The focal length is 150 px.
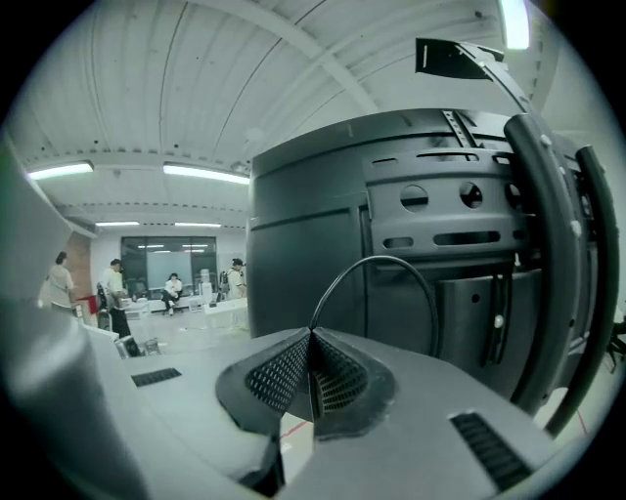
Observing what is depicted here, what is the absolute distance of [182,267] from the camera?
4.050m

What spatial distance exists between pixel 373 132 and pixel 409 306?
0.333 m

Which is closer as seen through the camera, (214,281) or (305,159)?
(305,159)

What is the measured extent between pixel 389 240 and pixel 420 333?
167 millimetres

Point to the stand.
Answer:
[553,255]

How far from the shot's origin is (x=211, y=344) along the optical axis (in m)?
2.086

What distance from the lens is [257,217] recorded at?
335 millimetres

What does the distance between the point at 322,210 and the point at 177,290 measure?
5413 mm

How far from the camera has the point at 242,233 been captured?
17.415 ft

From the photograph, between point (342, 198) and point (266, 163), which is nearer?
point (342, 198)

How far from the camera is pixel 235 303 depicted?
7.015ft

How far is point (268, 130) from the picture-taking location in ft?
4.537

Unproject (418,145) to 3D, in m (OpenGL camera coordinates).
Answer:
(0.190, 0.199, -0.200)

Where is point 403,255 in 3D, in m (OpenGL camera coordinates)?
(0.088, 0.000, -0.132)

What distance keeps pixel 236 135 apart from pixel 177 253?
4714mm

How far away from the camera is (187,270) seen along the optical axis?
4.145 m

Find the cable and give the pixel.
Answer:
[384,257]

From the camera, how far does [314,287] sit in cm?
26.1

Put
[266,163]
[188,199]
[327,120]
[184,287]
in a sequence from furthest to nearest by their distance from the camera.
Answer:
[184,287] > [188,199] > [327,120] > [266,163]
